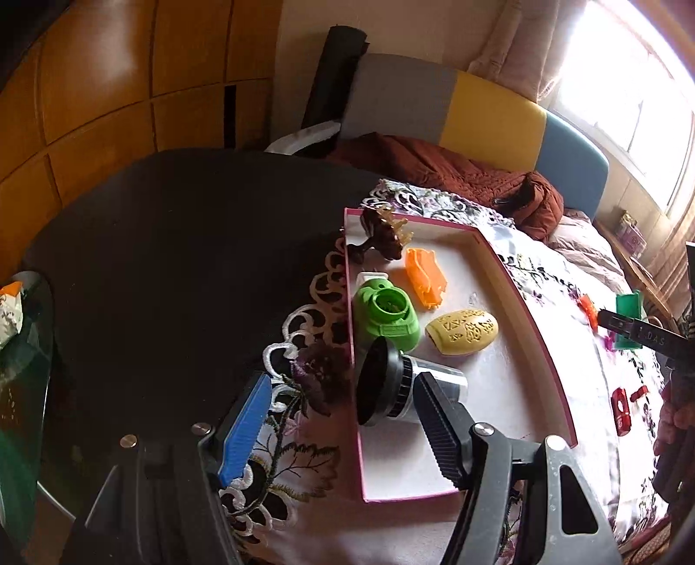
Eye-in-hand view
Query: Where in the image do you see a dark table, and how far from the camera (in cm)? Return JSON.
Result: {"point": [173, 260], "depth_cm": 25.6}
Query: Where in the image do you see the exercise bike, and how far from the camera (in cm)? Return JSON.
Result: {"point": null, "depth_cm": null}
